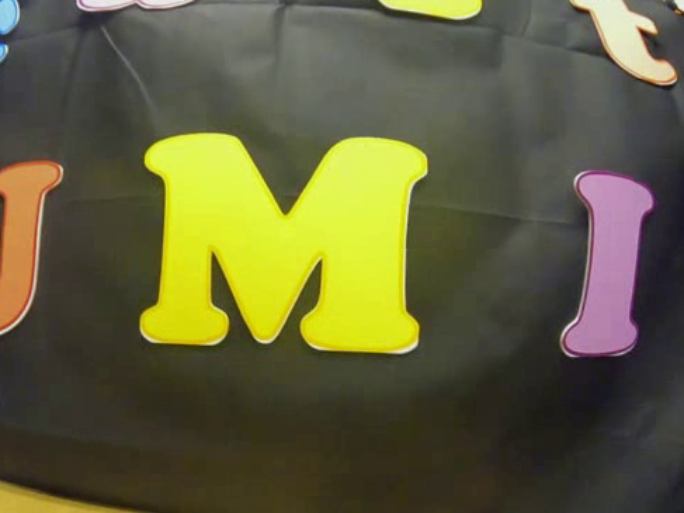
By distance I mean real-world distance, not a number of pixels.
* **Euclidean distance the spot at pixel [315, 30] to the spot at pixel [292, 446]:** 0.701 m
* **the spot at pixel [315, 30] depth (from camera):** 0.633 m
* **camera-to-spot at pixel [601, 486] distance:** 0.571 m
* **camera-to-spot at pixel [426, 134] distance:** 0.599 m
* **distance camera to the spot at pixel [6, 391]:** 0.502 m
